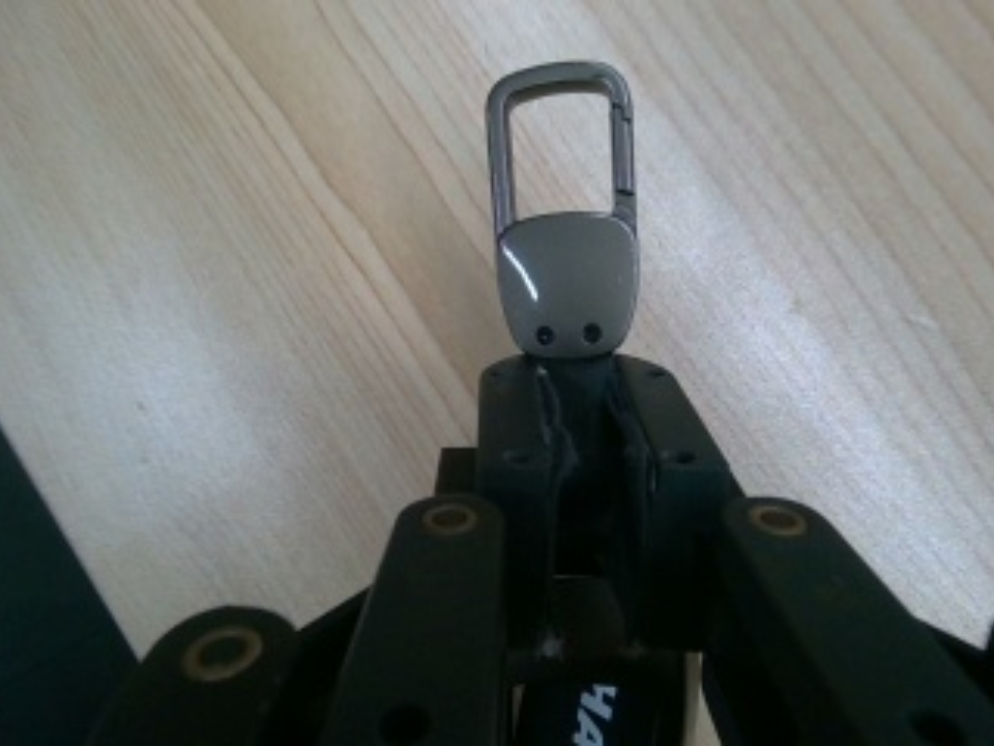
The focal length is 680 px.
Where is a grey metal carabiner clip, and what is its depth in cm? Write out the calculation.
Location: (566, 253)
Edge pixels: (557, 63), (570, 355)
Size in the image = √((570 − 557)² + (355 − 63)²) = 292 px
Physical size ≈ 3.8 cm
Depth = focal length × physical size ÷ size in the image = 680 × 3.8 ÷ 292 = 8.8 cm
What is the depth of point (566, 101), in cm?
14.3
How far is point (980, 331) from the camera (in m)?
0.14
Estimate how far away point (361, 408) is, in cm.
14.2
